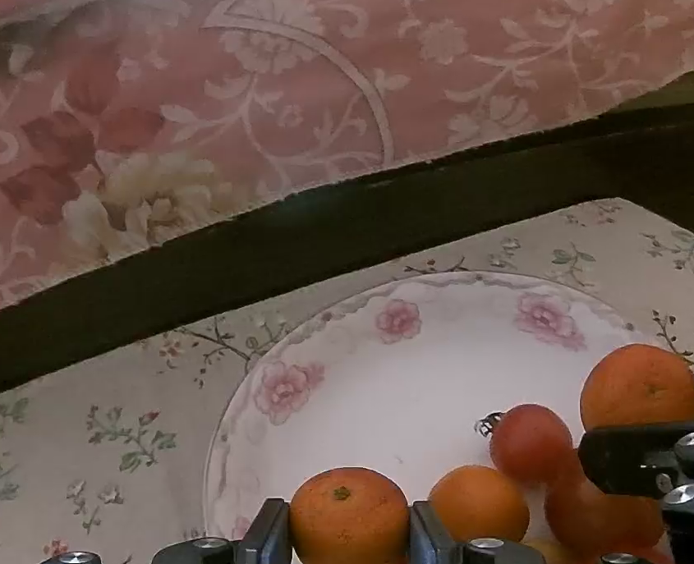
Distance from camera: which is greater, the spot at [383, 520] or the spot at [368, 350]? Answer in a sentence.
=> My answer is the spot at [368, 350].
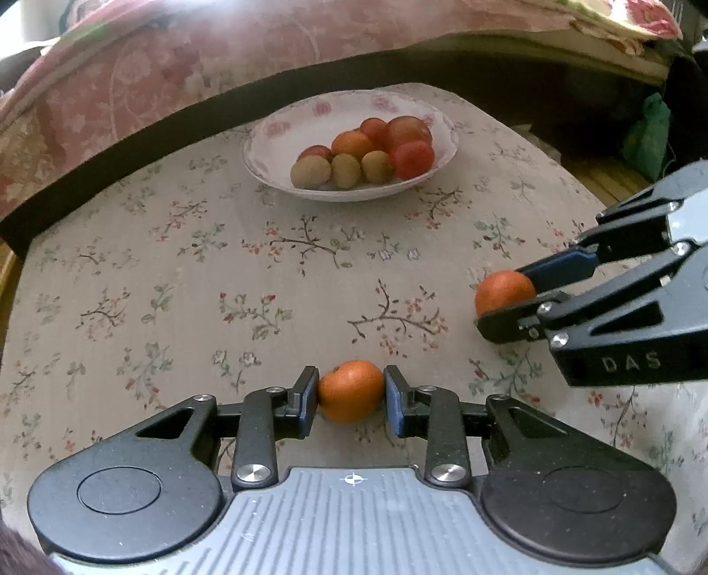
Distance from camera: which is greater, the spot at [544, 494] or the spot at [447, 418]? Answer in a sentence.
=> My answer is the spot at [447, 418].
